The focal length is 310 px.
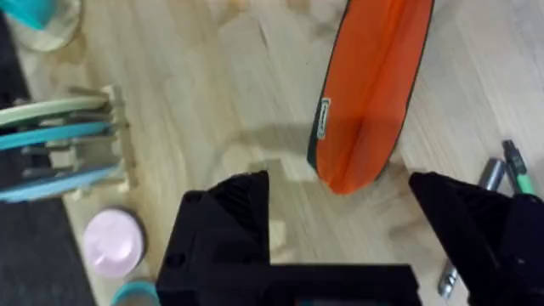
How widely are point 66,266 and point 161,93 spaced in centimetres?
31.0

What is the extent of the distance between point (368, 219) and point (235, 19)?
0.26 m

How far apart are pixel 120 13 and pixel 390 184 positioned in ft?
1.23

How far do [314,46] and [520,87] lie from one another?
20.0cm

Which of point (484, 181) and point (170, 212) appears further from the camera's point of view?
point (170, 212)

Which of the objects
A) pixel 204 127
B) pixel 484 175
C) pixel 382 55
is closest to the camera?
pixel 382 55

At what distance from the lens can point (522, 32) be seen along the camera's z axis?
11.45 inches

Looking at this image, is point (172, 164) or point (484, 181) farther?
point (172, 164)

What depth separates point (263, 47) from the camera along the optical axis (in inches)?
13.51

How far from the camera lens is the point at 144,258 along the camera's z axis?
0.38 meters

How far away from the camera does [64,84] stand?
0.40m

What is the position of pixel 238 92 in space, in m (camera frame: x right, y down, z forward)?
(-0.035, -0.072, 0.350)

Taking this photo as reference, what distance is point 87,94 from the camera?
33.2 cm

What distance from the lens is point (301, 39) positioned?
334mm

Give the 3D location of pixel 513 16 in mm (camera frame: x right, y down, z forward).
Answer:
(230, -132, 292)

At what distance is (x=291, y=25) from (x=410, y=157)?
188 mm

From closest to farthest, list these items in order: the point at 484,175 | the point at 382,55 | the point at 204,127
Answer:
1. the point at 382,55
2. the point at 484,175
3. the point at 204,127

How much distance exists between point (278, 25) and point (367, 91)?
159 mm

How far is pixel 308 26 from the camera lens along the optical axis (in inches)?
13.08

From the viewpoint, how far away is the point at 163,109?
0.37 meters

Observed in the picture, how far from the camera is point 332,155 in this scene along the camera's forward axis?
0.26 meters

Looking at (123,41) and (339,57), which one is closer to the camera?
(339,57)

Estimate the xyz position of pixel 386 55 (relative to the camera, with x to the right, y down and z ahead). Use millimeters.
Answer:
(84, -72, 223)
